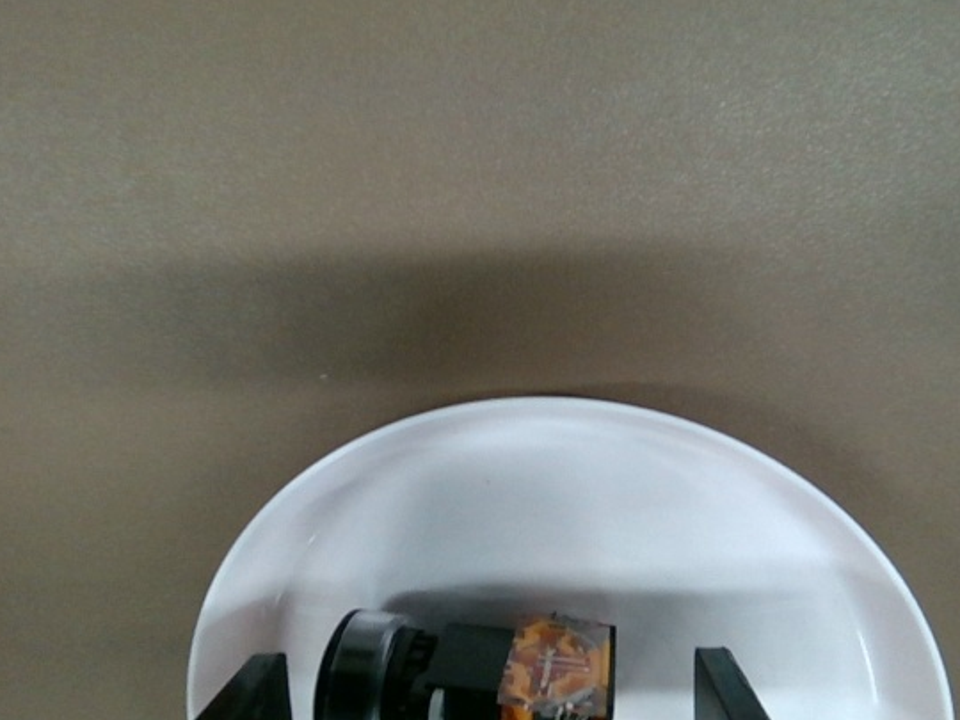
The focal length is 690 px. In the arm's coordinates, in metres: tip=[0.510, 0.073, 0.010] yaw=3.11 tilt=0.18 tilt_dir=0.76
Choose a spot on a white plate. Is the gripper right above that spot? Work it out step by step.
White plate: pixel (630, 516)
Going straight down, the gripper lands at: (491, 662)
Error right in the picture ≈ 0.032 m
Error up in the picture ≈ 0.035 m
Picture right, in the arm's axes = (cos(yaw), sin(yaw)) = (cos(3.11), sin(3.11)) = (-1.000, 0.032)
Picture up, in the arm's axes = (-sin(yaw), cos(yaw)) = (-0.032, -1.000)
Move = error right · picture right + error up · picture up = 0.032 · (-1.000, 0.032) + 0.035 · (-0.032, -1.000) = (-0.033, -0.034) m
Target = tip + move = (0.510, 0.073) + (-0.033, -0.034) = (0.477, 0.039) m
Distance to move = √((-0.033)² + (-0.034)²) = 0.047 m
Lined up (within 0.02 m)? 0.047 ≥ 0.02, so no
